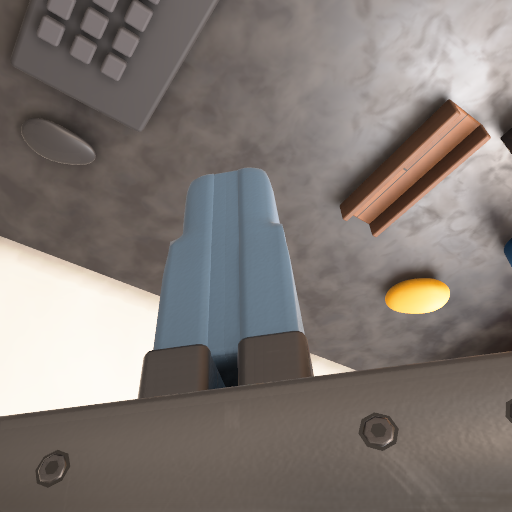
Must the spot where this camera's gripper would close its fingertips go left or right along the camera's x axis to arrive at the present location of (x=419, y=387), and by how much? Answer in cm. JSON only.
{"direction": "right", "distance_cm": 2.5}

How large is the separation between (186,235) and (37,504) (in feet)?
0.185

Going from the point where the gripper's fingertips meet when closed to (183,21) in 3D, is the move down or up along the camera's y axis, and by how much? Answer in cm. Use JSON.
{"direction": "up", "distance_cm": 20.7}

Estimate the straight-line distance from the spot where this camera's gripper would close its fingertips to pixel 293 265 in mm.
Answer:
580

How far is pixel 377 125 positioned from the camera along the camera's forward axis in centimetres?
54.8

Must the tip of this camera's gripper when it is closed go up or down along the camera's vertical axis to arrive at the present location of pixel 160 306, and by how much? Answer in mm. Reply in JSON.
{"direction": "down", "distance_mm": 17}

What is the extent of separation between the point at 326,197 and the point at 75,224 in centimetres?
33.0

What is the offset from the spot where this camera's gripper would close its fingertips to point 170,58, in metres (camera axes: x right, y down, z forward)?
(-0.079, -0.183, 0.336)

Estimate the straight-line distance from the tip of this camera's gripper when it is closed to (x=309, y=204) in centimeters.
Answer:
50.4

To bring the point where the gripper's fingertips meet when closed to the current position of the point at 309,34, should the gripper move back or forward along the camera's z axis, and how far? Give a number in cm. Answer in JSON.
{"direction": "forward", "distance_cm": 34.2}

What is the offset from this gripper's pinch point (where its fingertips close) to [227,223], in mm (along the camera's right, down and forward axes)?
(-2, 1, -27)

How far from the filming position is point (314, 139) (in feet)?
1.830

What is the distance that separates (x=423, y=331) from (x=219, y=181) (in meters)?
0.798

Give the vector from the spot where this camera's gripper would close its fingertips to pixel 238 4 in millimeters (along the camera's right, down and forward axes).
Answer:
(-12, -227, 320)

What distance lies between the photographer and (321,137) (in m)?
0.556

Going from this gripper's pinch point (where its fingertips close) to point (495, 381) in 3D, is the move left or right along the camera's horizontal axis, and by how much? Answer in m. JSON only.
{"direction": "right", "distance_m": 0.035}

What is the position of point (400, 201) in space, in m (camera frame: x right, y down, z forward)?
(0.182, -0.069, 0.610)

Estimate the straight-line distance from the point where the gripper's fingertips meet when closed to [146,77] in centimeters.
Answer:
40.1

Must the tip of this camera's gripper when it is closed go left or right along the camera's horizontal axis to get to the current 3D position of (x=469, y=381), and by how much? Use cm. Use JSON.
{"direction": "right", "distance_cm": 3.1}

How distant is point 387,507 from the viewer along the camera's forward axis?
0.054m
